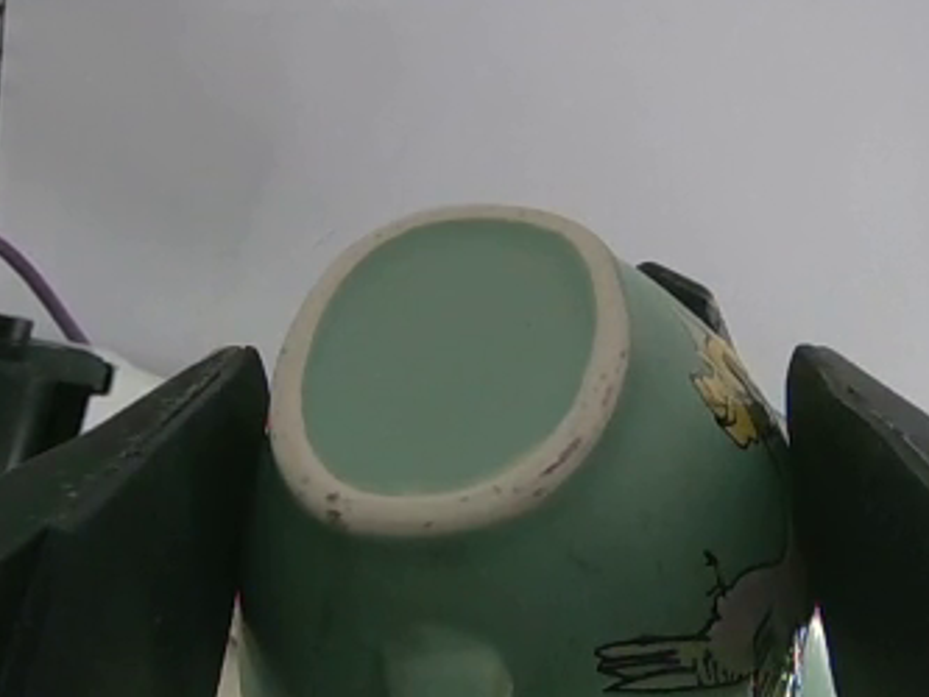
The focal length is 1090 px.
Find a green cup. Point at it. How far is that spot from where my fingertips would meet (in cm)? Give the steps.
Where the fingertips would meet: at (523, 371), depth: about 14.9 cm
Green cup: at (537, 676), depth: about 11.2 cm
Ahead = object depth - fingertip depth = 11.2 - 14.9 = -3.7 cm
Right of the fingertips: about 0.1 cm
Down from the fingertips: about 2.7 cm
Distance = sqrt(ahead^2 + right^2 + down^2) = sqrt((-3.7)^2 + 0.1^2 + 2.7^2) = 4.6 cm
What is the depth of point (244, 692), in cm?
12.9
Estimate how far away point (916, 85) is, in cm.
69.2
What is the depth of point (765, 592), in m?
0.125
